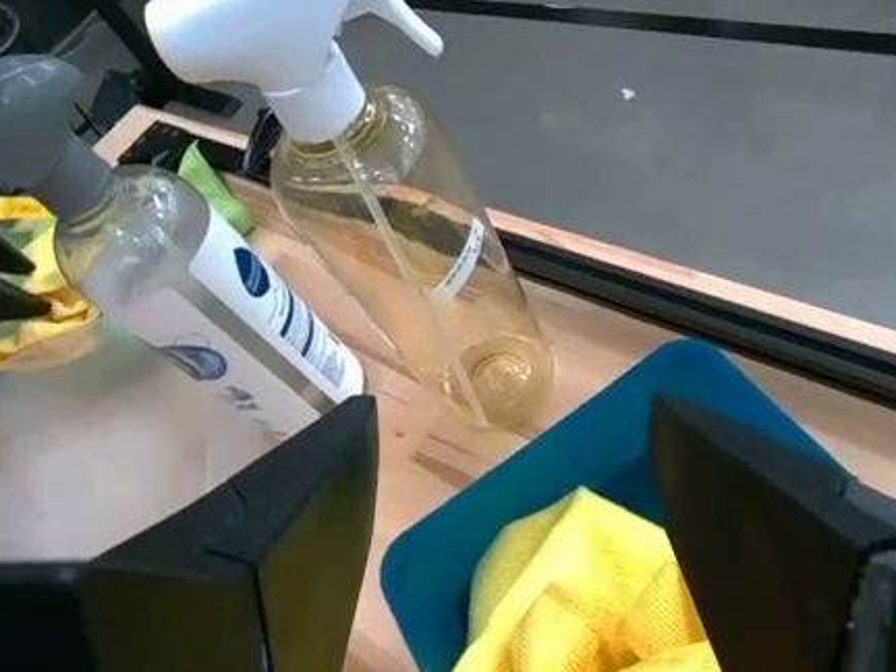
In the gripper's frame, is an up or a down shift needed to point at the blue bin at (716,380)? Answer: down
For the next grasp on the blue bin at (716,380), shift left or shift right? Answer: right
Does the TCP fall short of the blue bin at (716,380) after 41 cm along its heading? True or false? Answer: false
